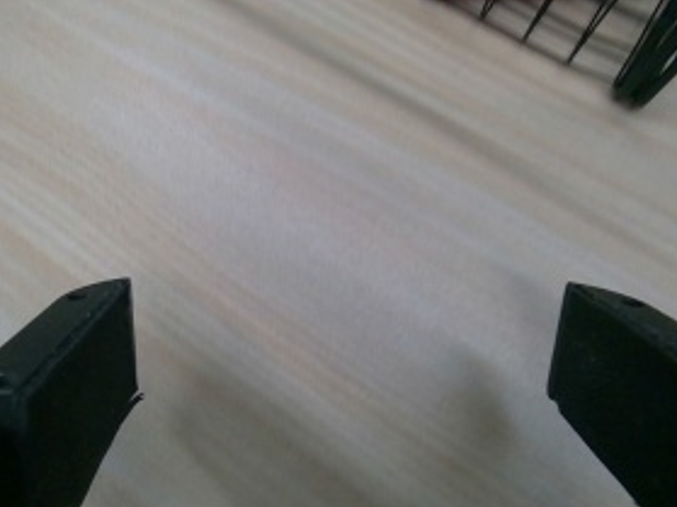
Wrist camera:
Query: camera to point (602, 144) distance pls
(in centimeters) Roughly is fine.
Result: Estimated at 14 centimeters.
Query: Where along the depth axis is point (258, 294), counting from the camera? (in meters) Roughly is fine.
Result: The depth is 0.12 meters.
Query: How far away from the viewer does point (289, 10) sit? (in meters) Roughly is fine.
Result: 0.15 meters from the camera.
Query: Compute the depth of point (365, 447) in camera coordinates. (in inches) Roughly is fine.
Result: Approximately 4 inches.
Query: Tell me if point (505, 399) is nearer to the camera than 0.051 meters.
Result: no
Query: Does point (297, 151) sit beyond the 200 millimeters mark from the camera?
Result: no
